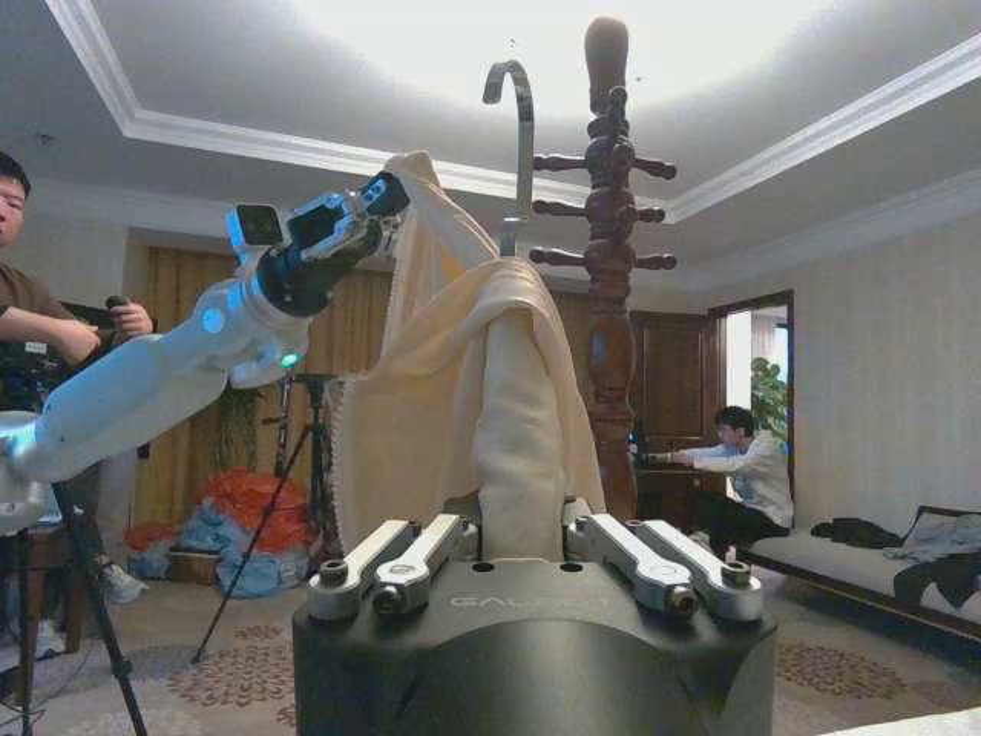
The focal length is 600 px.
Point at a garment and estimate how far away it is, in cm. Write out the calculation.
Position in the image: (757, 471)
Edges: (736, 490), (775, 437)
Span in the image = sqrt((775 - 736)**2 + (490 - 437)**2) = 66 px
True span ~ 41.3 cm
Distance = focal length * true span / span in the image = 600 * 41.3 / 66 = 375.5 cm
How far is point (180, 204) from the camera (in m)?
4.058
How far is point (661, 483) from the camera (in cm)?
366.3
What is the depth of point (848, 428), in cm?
400.7
